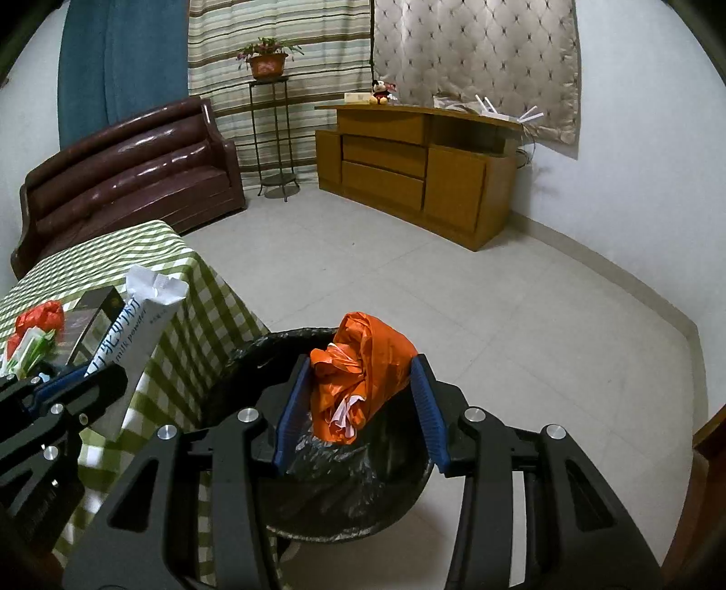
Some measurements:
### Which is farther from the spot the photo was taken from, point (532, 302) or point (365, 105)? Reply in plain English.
Of point (532, 302) and point (365, 105), the more distant from the viewpoint is point (365, 105).

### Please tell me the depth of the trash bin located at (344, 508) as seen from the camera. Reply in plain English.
The camera is separated from the trash bin located at (344, 508) by 20.7 centimetres.

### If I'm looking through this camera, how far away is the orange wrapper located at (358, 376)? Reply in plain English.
The z-distance from the camera to the orange wrapper located at (358, 376) is 9.6 centimetres.

